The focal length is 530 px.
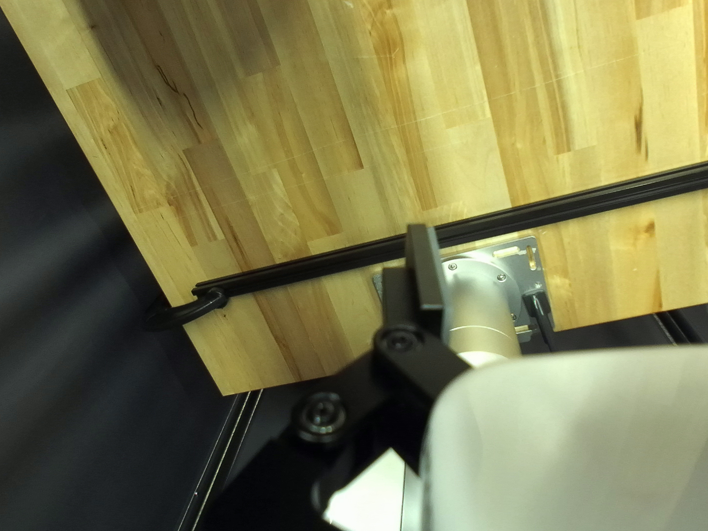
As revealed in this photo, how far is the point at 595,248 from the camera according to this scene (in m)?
0.553

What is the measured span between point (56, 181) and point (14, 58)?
140 mm

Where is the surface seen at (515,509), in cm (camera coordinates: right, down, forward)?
(1.9, 2.8, 6.0)

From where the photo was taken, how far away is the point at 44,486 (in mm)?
566

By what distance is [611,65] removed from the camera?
0.467 m

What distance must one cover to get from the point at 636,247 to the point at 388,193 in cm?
27.1

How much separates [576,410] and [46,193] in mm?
678

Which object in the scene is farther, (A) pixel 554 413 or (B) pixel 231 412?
(B) pixel 231 412

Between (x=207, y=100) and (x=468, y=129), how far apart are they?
0.871 feet

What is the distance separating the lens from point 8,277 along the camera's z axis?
55.5cm

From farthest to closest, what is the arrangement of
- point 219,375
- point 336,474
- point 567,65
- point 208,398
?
point 208,398, point 219,375, point 567,65, point 336,474

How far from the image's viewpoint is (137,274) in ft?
2.473

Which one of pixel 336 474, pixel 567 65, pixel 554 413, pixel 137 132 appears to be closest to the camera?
pixel 554 413

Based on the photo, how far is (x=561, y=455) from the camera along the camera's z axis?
0.210 feet

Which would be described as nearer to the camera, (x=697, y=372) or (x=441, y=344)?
(x=697, y=372)

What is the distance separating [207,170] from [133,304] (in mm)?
280

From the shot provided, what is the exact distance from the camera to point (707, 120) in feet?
1.572

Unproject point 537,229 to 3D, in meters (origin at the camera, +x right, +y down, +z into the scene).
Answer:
(0.196, -0.039, 0.550)

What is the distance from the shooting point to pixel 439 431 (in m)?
0.071

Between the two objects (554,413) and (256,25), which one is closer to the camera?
(554,413)

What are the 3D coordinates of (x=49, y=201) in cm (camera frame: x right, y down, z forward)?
(-35.8, -7.5, 61.8)

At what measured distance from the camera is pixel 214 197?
57.9cm

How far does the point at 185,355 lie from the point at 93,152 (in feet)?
1.267
